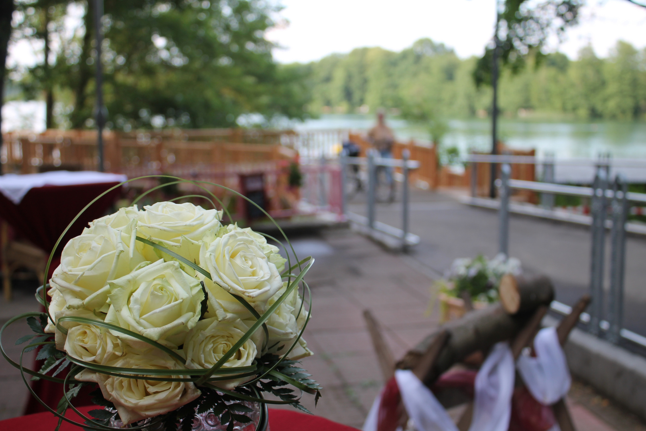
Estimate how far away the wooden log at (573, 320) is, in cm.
250.0
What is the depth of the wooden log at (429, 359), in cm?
214.5
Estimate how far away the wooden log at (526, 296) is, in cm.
254.3
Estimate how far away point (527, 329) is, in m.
2.463
